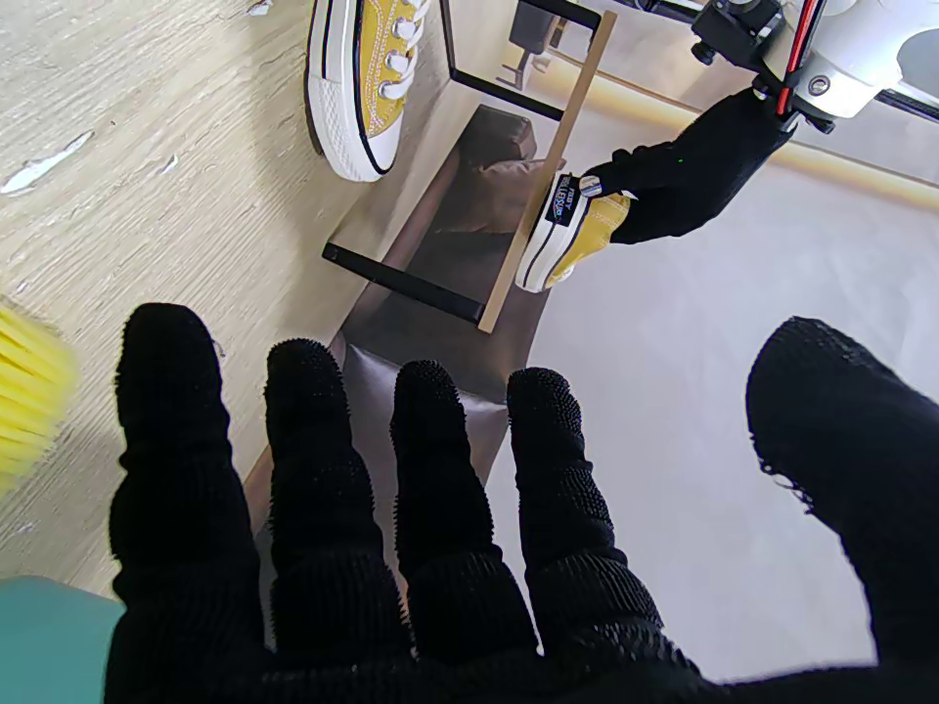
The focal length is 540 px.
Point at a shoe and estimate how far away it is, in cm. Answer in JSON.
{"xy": [364, 30], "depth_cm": 30.6}
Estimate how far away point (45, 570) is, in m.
0.28
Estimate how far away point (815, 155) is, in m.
0.88
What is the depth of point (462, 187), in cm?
75.1
